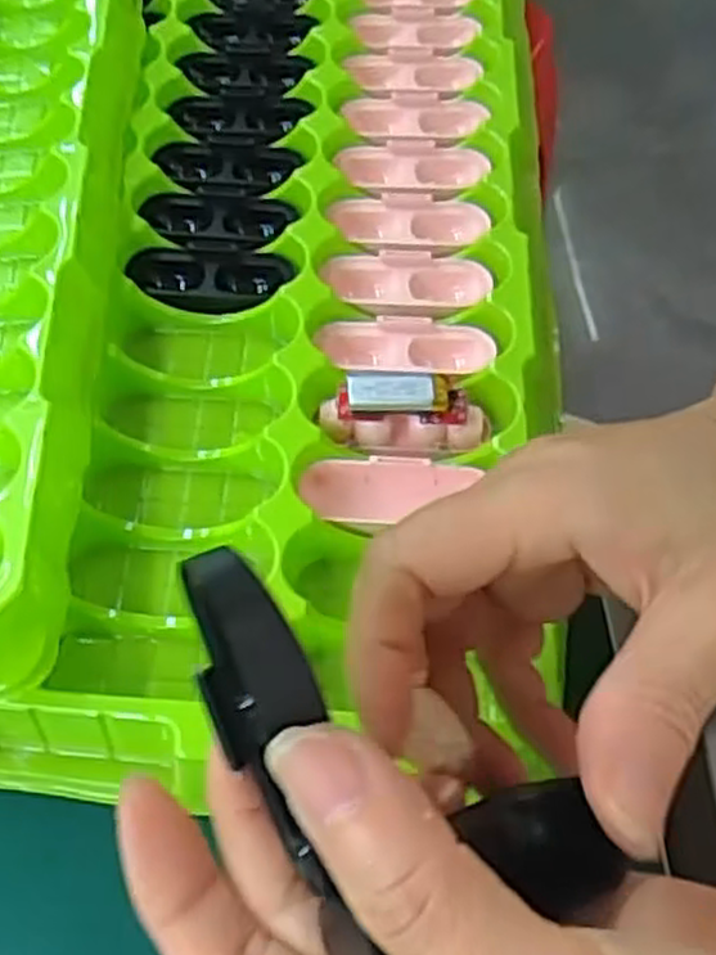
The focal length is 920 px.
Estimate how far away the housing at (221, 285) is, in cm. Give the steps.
Opposite edges: (125, 267), (295, 275)
True span ≈ 6.7 cm
Apparent span = √((295 - 125)² + (275 - 267)²) = 170 px
Distance = focal length × true span / apparent span = 920 × 6.7 / 170 = 36.3 cm
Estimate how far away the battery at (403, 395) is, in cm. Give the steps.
Opposite edges: (344, 392), (449, 392)
True span ≈ 3.5 cm
Apparent span = 449 - 344 = 105 px
Distance = focal length × true span / apparent span = 920 × 3.5 / 105 = 30.7 cm
